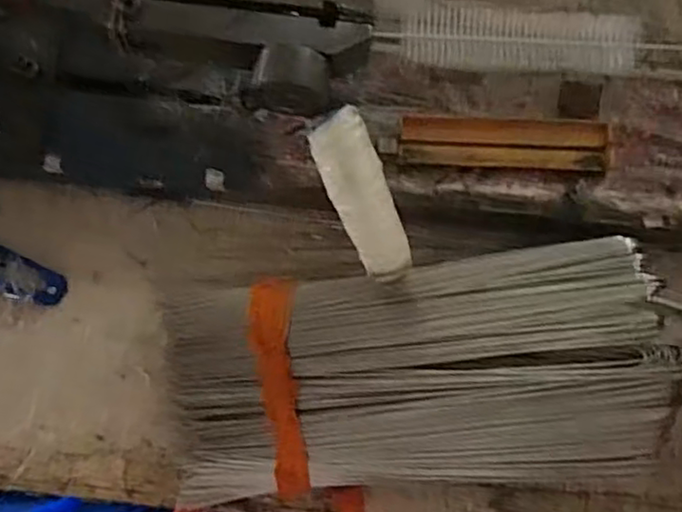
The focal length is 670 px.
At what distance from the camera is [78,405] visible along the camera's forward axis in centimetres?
40.4

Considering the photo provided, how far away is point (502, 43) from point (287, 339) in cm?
21.4

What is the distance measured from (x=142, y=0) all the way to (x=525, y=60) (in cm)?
22.2

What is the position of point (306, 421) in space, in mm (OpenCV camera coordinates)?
(-18, 88, 359)

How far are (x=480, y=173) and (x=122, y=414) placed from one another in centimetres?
25.4

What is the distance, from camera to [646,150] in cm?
38.0

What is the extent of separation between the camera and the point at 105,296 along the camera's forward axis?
41.3 centimetres

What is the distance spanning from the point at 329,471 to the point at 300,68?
21.1 cm

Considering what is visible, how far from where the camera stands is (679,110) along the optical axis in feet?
1.266

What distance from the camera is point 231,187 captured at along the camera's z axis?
0.390 m

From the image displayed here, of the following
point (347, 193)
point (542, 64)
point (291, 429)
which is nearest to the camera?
point (347, 193)

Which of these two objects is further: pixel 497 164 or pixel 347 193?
pixel 497 164

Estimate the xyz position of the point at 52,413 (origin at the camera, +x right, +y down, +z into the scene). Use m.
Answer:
(-0.170, 0.093, 0.403)

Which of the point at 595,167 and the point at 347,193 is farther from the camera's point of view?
the point at 595,167

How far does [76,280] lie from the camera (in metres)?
0.412

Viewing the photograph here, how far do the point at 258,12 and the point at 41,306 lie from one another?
23.0cm

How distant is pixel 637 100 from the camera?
0.385 meters

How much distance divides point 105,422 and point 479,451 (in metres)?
0.217

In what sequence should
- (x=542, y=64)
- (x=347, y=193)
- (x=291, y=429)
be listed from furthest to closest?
(x=542, y=64) → (x=291, y=429) → (x=347, y=193)

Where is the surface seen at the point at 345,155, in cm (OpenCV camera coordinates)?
(0.2, -4.5, 29.8)

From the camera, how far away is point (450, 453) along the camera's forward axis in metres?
0.361

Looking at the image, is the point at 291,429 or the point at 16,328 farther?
the point at 16,328

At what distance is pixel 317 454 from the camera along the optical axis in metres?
0.360
